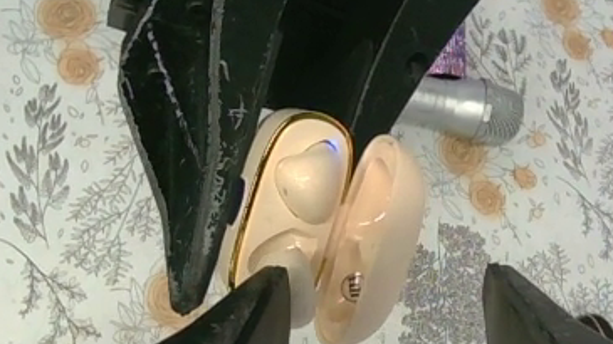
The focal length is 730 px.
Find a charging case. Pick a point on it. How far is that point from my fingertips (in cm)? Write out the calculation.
Where the fingertips would meet: pixel (385, 280), depth ≈ 14.9 cm
Charging case: pixel (331, 215), depth ≈ 17.5 cm
Ahead = object depth - fingertip depth = 17.5 - 14.9 = 2.6 cm
Right of the fingertips ≈ -1.3 cm
Down from the fingertips ≈ -1.2 cm
Total distance = √(ahead² + right² + down²) = √(2.6² + (-1.3)² + (-1.2)²) = 3.1 cm
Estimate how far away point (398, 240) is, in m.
0.173
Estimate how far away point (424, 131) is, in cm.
56.3
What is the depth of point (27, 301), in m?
0.442
